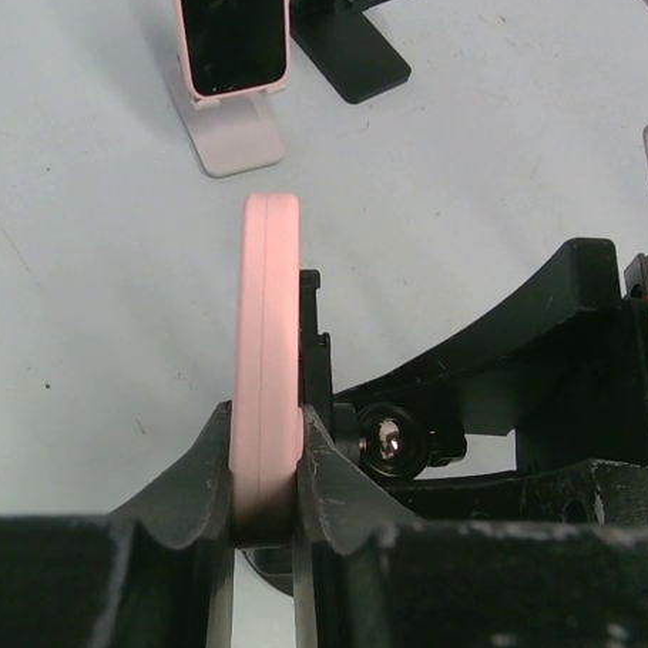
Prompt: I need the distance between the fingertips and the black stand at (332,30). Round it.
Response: 45 cm

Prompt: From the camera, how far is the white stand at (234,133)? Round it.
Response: 43 cm

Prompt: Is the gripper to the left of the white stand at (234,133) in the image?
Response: no

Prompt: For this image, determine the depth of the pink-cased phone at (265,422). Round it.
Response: 11 cm

